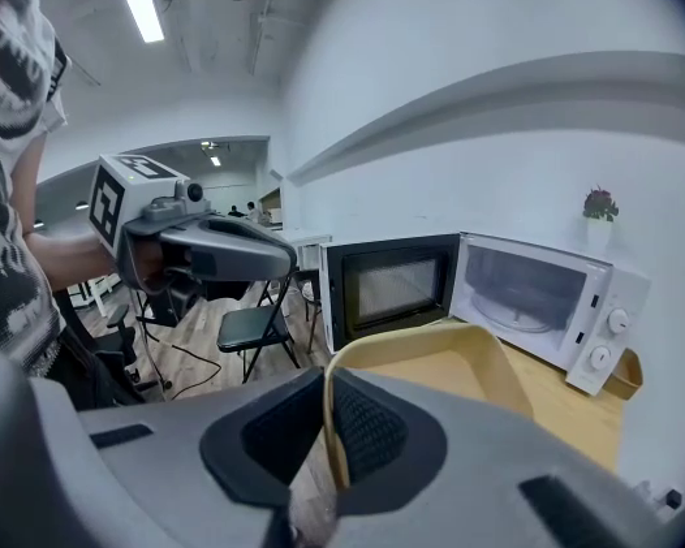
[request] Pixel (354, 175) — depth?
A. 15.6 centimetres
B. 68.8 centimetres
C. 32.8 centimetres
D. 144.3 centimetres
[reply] D
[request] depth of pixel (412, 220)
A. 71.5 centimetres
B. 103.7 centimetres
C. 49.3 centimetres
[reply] B
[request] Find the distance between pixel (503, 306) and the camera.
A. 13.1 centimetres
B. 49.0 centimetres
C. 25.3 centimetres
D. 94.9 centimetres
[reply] B
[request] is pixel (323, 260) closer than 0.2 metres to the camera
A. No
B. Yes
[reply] A
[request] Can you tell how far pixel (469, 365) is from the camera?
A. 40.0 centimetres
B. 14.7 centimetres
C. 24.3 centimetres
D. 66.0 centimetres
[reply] B
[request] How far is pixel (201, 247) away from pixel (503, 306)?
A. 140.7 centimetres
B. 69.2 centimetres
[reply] B
